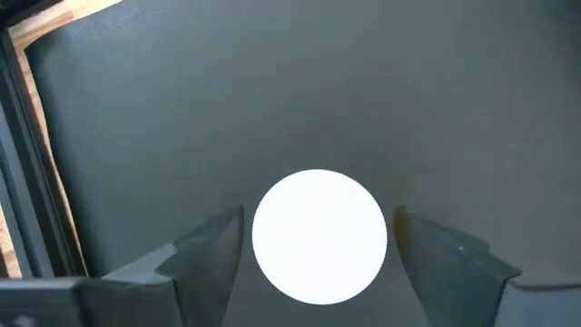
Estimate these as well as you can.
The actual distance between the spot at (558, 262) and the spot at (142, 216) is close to 23 cm.
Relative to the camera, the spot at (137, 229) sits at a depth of 18 cm.
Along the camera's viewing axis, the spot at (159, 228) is 18 cm out.
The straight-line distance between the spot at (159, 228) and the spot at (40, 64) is 14 cm.
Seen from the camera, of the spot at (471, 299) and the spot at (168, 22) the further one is the spot at (168, 22).
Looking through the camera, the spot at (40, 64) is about 20 cm away.
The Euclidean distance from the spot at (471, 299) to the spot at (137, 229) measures 18 cm.
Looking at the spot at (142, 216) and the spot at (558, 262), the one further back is the spot at (142, 216).
